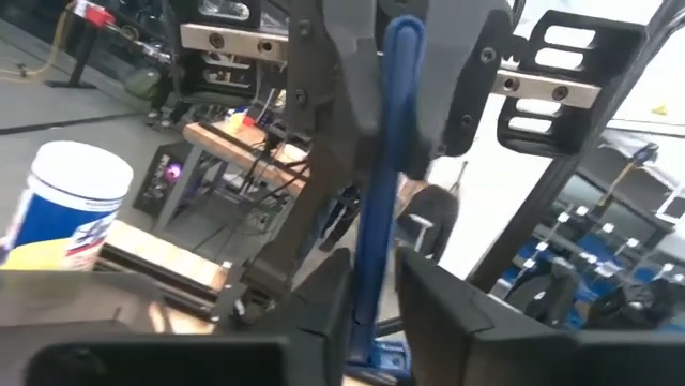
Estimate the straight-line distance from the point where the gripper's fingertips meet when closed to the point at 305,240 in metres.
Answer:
0.479

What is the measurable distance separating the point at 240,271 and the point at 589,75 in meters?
0.727

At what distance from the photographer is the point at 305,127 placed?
5.75 inches

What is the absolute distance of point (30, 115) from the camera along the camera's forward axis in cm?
278.4

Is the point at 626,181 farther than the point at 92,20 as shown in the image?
Yes

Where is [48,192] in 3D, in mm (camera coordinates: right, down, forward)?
(-363, -5, 420)

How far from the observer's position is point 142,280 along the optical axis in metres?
0.510

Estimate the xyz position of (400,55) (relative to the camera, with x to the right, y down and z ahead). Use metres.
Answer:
(0.014, -0.034, 0.085)

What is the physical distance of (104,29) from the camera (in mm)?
3619

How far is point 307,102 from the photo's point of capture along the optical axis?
5.55 inches

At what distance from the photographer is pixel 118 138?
3.246 m

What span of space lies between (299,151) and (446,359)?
2.264 meters

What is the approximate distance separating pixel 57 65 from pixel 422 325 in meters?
5.283

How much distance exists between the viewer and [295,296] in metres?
0.072

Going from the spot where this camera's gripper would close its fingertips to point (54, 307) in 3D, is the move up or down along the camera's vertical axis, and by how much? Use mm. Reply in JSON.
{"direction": "down", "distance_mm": 128}

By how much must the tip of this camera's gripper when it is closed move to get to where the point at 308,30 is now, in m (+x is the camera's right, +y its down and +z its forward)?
(-0.023, -0.080, 0.018)

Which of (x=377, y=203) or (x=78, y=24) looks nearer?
(x=377, y=203)

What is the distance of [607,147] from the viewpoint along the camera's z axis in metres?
4.759

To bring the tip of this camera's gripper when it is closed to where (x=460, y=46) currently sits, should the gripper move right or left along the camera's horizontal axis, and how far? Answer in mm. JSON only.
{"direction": "right", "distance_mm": 25}

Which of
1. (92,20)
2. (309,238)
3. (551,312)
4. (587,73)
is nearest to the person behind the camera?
(587,73)

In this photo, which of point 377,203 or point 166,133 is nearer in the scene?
point 377,203

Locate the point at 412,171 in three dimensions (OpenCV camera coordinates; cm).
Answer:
(1.6, -0.6, 8.4)

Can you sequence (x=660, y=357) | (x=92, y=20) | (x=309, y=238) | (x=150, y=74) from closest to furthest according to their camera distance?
1. (x=660, y=357)
2. (x=309, y=238)
3. (x=92, y=20)
4. (x=150, y=74)

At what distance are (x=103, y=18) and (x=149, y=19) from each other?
42.7 centimetres

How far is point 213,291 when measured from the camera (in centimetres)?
66.9

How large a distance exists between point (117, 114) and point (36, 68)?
0.899 meters

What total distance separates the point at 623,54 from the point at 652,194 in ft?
20.078
